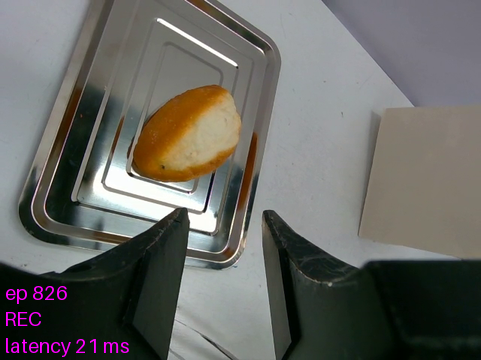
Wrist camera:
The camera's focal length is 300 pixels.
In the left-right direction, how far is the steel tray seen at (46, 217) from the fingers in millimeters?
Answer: That's 180 millimetres left.
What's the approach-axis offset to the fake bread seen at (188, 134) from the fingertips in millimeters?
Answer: Around 156 millimetres to go.
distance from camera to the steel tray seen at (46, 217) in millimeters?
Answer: It's about 286 millimetres away.
